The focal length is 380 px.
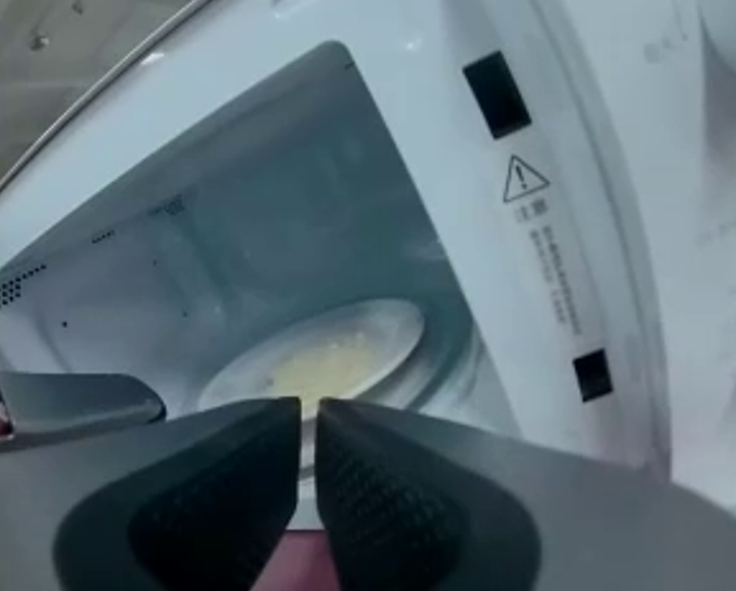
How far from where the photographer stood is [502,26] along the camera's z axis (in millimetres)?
82

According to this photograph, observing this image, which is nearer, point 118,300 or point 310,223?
point 118,300

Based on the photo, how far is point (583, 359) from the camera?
132 millimetres

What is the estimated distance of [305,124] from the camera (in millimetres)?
339

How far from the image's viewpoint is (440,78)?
0.093m

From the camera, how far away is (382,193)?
0.367 metres

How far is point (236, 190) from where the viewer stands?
387 millimetres

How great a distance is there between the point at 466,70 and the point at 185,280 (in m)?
0.385

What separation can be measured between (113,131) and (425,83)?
4.30 inches

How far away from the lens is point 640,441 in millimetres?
131

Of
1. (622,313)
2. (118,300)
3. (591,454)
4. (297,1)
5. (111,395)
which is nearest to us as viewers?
(297,1)

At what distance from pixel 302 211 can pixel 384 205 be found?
0.282ft

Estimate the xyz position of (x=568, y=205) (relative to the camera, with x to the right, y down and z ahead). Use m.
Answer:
(0.059, -0.024, 0.106)

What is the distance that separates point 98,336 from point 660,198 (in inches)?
14.49

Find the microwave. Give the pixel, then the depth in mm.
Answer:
(624, 37), 56 mm

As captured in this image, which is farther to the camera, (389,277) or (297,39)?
(389,277)

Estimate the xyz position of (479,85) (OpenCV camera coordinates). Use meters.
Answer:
(0.032, -0.055, 0.093)

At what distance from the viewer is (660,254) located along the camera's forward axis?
7.7 cm
